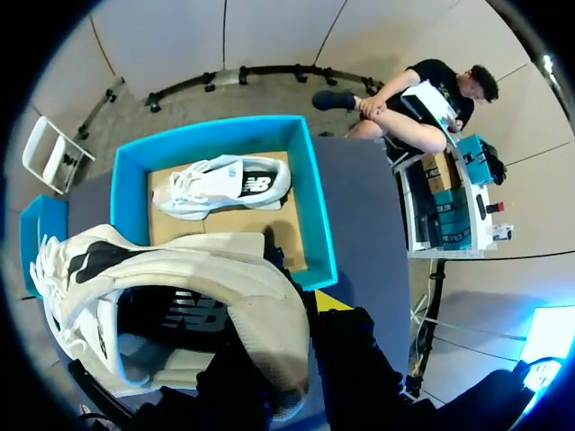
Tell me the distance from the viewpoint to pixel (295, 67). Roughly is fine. Approximately 139 centimetres
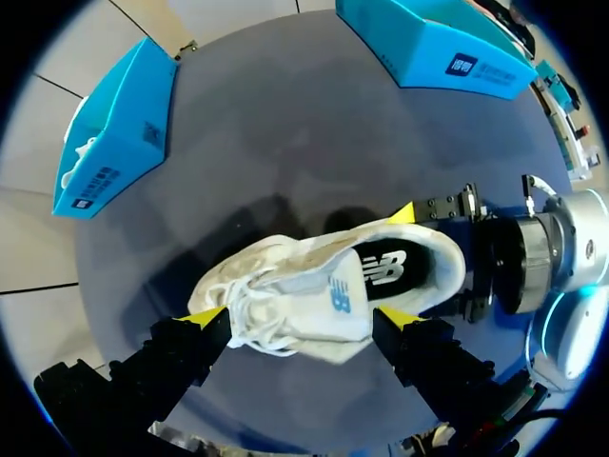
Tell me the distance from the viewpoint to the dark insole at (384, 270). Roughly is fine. Approximately 19 centimetres
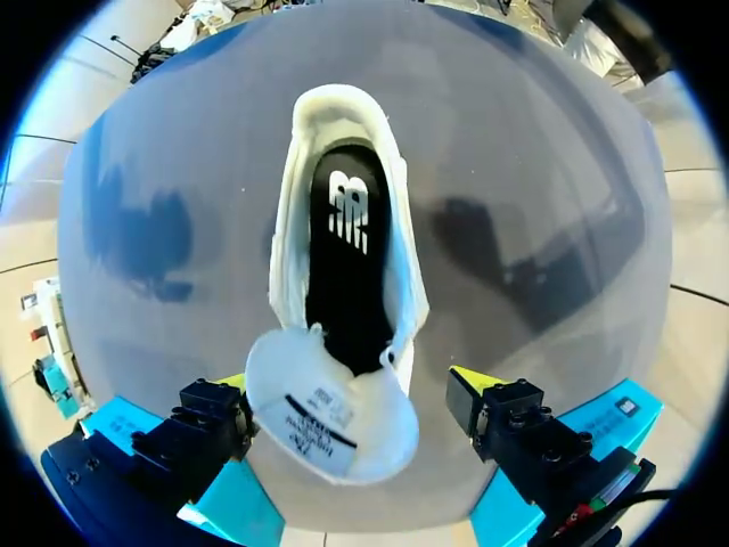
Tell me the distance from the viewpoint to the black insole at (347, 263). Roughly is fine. Approximately 18 centimetres
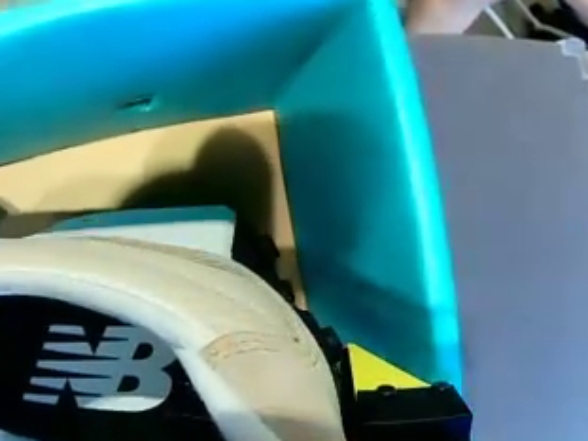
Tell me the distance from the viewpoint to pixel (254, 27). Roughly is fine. Approximately 11 centimetres
